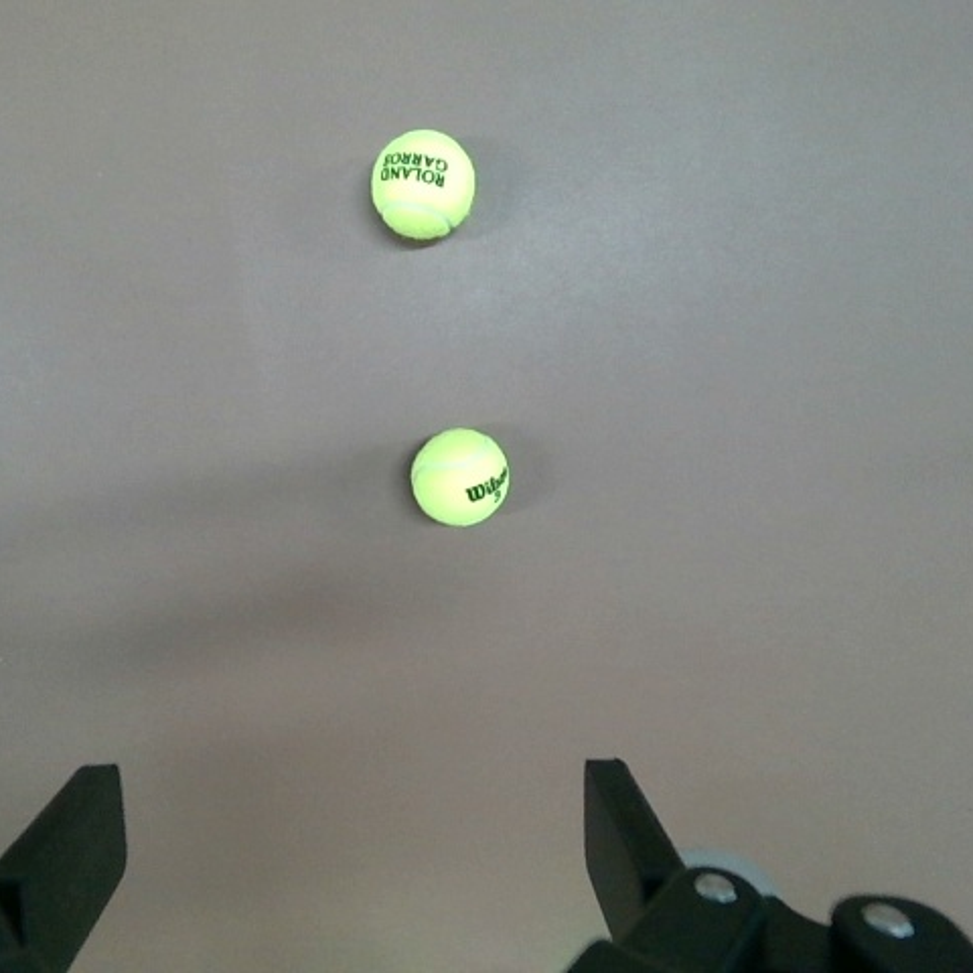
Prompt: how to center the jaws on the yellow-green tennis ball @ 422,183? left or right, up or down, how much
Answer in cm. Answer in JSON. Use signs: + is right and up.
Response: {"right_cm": 2, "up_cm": 21}

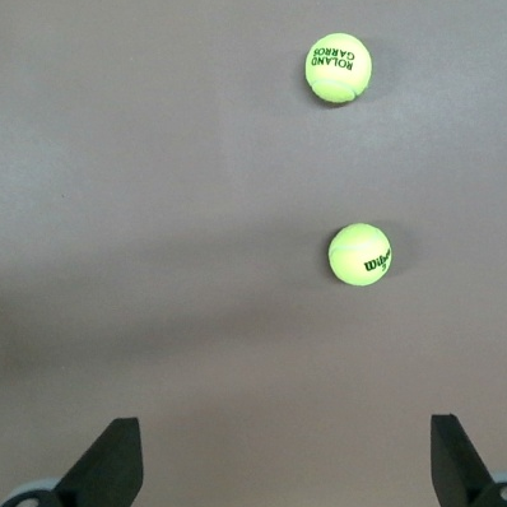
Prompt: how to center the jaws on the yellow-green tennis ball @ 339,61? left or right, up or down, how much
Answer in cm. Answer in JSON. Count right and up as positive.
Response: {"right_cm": 3, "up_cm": 20}

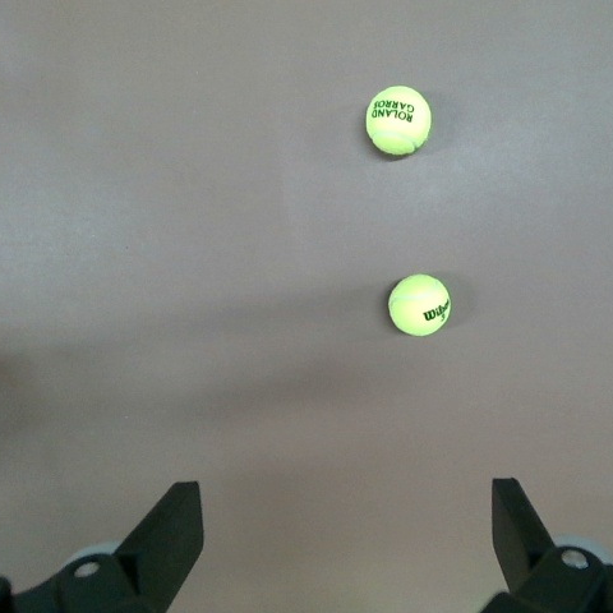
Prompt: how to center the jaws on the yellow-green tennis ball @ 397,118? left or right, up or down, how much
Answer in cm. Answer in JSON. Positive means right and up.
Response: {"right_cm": 3, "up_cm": 21}

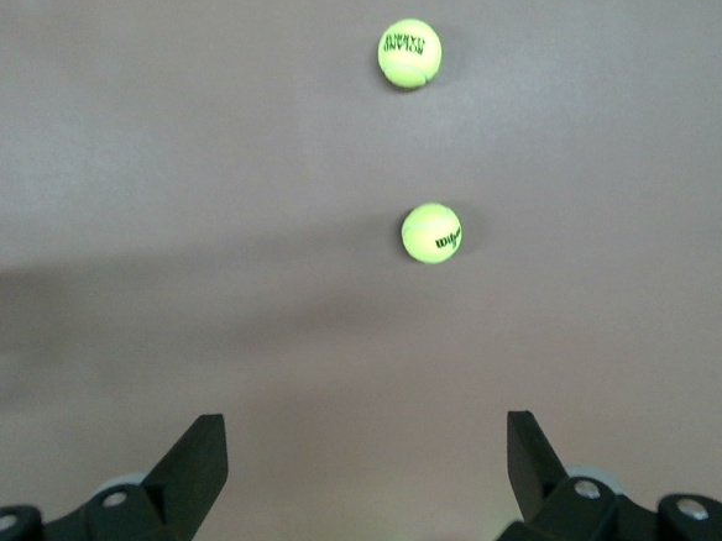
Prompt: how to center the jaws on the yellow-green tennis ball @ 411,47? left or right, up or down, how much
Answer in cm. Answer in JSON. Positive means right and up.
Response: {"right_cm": 3, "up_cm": 22}

